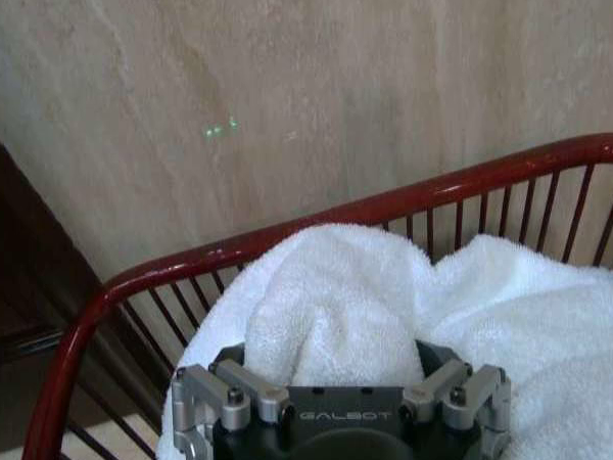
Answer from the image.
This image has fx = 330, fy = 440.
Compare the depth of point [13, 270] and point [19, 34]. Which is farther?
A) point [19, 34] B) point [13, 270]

B

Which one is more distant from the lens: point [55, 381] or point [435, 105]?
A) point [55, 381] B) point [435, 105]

B

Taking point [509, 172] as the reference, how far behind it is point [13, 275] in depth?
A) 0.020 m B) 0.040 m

B

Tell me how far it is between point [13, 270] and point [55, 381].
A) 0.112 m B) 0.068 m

A

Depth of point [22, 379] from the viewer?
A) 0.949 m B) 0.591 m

B

